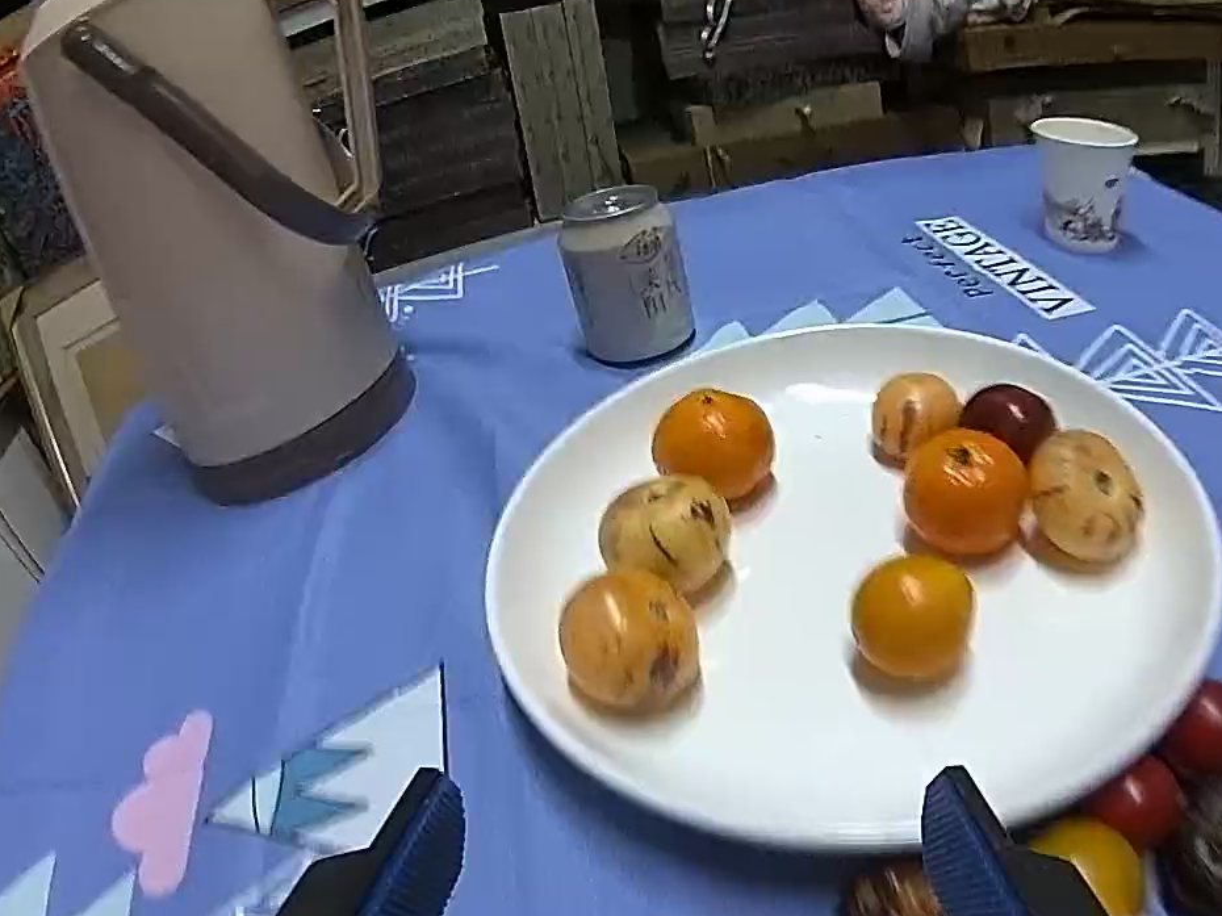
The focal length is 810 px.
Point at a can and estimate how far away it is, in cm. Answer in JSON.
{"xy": [627, 276], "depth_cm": 40.8}
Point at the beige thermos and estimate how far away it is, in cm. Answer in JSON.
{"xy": [206, 204], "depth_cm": 31.4}
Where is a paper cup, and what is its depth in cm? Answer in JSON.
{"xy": [1083, 184], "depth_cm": 44.5}
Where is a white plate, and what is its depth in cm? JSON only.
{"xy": [1153, 664], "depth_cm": 22.0}
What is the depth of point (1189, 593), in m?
0.227
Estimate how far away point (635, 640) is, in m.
0.233
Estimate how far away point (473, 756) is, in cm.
26.6
